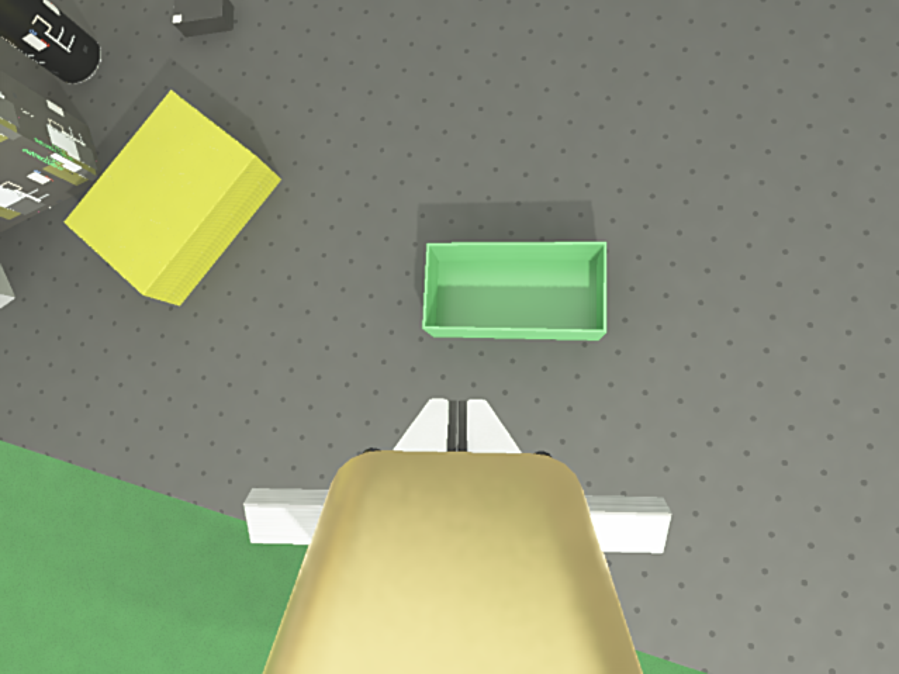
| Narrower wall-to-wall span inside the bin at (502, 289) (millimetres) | 63 millimeters |
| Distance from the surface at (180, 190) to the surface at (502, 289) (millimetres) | 282 millimeters |
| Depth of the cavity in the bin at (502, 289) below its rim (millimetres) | 42 millimeters |
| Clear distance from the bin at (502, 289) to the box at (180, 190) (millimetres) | 166 millimeters |
